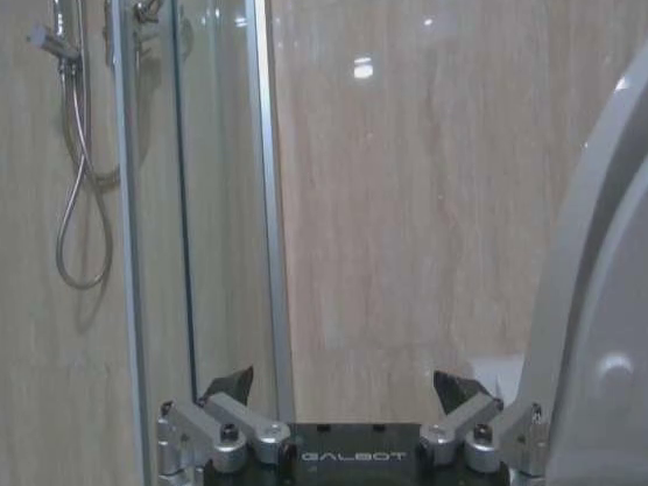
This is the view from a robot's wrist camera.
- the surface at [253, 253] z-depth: 81 centimetres
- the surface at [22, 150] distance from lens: 102 centimetres
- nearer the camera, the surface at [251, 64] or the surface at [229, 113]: the surface at [229, 113]
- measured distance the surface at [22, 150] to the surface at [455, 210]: 111 centimetres
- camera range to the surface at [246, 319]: 75 centimetres
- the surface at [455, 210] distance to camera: 85 centimetres
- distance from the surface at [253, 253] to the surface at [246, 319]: 11 centimetres
